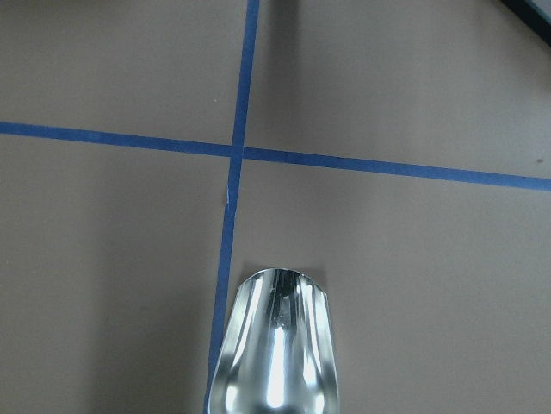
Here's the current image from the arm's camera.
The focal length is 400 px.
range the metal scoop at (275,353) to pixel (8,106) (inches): 12
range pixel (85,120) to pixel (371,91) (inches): 10
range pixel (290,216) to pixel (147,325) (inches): 6
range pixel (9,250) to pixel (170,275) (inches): 5
